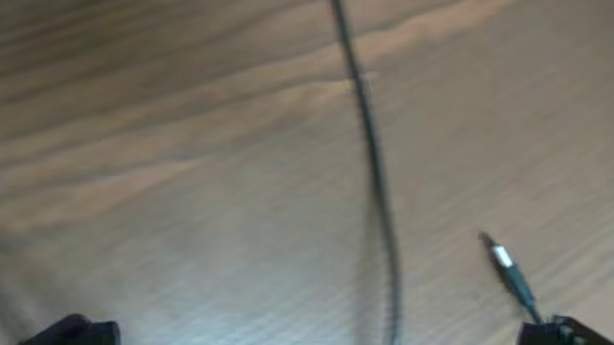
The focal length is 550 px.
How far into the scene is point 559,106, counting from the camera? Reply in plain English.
It's 12.7 inches away.
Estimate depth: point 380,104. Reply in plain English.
Depth: 11.5 inches.
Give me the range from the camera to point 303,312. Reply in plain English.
Around 10.6 inches.
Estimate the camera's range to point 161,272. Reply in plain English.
Estimated at 10.0 inches.
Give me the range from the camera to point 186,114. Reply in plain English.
Estimated at 10.4 inches.
